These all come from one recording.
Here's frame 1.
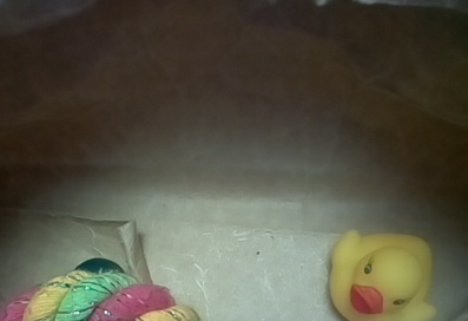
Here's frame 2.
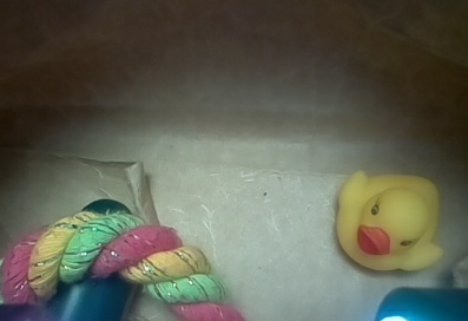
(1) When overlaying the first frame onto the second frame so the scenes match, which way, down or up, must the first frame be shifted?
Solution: up
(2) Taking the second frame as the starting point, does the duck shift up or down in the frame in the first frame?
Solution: down
